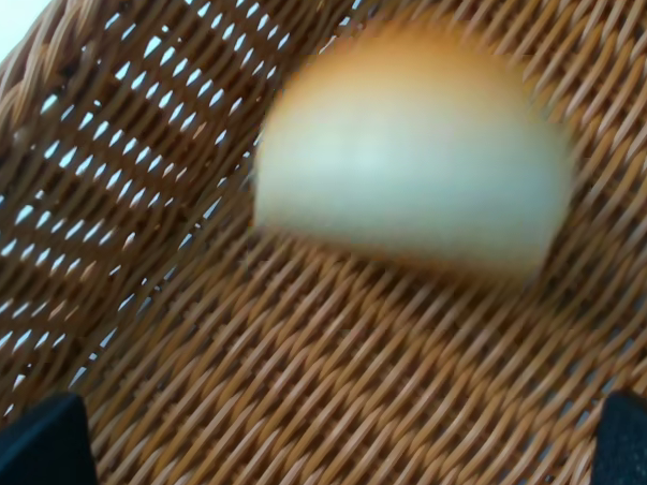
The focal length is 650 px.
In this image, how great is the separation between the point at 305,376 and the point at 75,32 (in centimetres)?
10.6

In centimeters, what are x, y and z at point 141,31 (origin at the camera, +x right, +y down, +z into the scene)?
(-4.4, -5.1, 15.8)

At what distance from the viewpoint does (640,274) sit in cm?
18.0

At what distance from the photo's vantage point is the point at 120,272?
190 mm

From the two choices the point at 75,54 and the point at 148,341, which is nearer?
the point at 75,54

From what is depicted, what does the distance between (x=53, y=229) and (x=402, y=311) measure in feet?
0.314

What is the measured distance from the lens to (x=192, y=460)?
0.612 feet

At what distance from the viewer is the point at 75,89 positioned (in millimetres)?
153

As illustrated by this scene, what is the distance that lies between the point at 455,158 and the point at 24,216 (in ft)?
0.338

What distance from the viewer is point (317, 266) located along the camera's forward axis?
0.618 feet

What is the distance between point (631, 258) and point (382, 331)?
0.231 feet

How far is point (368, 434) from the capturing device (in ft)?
0.600

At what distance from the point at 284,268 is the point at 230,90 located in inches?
2.11

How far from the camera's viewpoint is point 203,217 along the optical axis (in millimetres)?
193

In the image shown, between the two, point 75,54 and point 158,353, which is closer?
point 75,54

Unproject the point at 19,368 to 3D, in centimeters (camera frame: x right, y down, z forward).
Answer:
(-8.4, 3.5, 18.3)

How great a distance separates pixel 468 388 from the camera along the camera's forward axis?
0.597 ft

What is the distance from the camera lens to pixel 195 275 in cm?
19.2

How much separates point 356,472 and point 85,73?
0.125 meters

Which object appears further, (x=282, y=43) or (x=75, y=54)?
(x=282, y=43)

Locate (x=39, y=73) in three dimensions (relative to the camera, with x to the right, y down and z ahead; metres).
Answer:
(-0.063, -0.037, 0.146)
